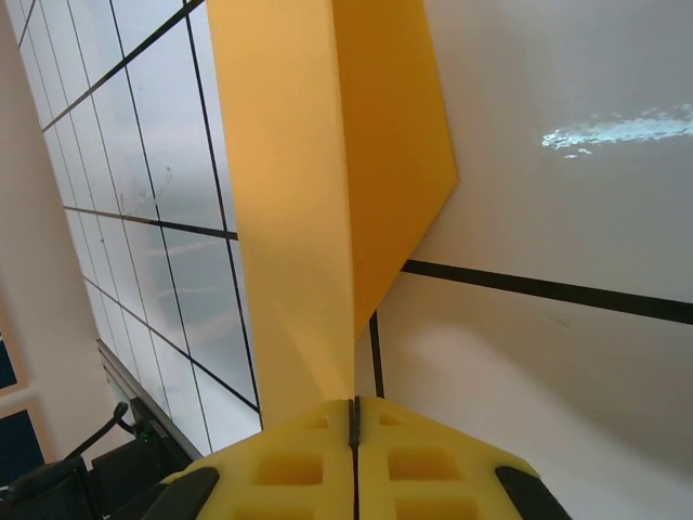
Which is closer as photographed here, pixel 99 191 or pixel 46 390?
pixel 99 191

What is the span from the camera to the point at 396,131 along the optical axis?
4.27 inches

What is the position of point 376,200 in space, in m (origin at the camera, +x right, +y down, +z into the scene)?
(0.008, -0.017, 0.117)

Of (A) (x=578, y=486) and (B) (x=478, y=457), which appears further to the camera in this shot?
(A) (x=578, y=486)

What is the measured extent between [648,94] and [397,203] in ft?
0.189

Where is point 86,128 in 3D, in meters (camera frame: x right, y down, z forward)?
(-0.231, -0.121, 0.376)

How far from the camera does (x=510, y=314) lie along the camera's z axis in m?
0.102

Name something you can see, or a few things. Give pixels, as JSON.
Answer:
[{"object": "sheet", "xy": [283, 217]}]

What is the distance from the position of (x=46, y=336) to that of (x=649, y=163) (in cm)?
75.2

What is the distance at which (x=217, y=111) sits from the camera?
0.185 m

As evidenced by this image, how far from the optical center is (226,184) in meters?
0.196

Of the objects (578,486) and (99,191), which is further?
(99,191)

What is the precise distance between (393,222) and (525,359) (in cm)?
4.8

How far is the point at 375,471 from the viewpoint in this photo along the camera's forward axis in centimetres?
6.2

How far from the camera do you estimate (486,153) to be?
0.315 feet

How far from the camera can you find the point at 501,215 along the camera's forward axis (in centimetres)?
9.7

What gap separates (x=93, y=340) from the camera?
2.183ft

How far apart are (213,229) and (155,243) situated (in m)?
0.109
